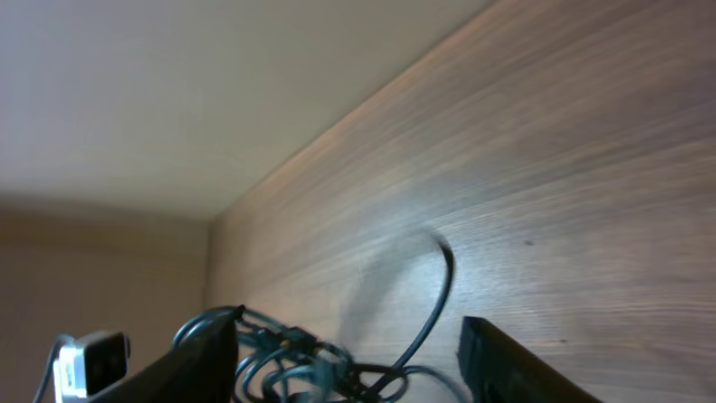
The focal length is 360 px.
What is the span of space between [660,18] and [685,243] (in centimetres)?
18.1

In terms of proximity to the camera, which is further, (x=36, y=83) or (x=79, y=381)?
(x=36, y=83)

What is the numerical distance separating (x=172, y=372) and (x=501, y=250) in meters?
0.352

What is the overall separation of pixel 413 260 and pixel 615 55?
0.290 metres

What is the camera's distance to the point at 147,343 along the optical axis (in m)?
0.937

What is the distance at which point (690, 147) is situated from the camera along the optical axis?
0.864ft

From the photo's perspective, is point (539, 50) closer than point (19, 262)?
Yes

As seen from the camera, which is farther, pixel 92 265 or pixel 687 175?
pixel 92 265

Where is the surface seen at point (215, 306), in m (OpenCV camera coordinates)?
(-0.374, 0.284, 0.974)

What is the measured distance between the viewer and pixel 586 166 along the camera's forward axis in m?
0.316

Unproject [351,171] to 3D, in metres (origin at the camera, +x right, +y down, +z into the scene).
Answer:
(-0.004, -0.047, 0.587)

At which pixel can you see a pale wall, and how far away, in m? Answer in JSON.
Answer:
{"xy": [168, 101], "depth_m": 0.569}

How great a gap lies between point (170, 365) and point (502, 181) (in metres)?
0.367

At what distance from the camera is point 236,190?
36.16 inches

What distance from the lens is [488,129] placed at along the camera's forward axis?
0.401 metres

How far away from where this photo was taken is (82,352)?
28.2 cm

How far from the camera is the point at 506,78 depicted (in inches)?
15.50

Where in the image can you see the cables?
(293, 349)

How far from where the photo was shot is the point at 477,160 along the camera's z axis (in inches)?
15.98
